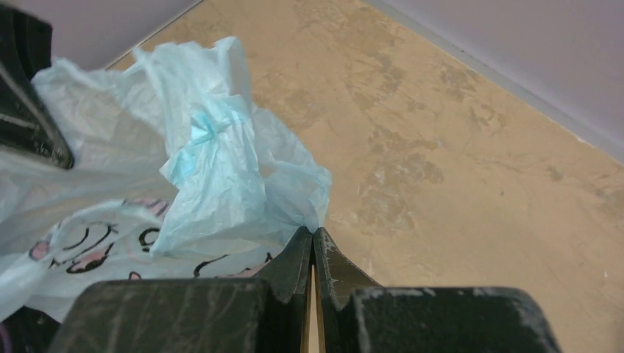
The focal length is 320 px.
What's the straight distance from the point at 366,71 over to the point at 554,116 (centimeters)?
around 29 cm

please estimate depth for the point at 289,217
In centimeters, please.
around 14 cm

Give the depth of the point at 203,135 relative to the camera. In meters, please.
around 0.16 m

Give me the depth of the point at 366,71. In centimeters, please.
around 54 cm

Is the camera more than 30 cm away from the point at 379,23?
yes

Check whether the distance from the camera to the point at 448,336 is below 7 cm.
yes

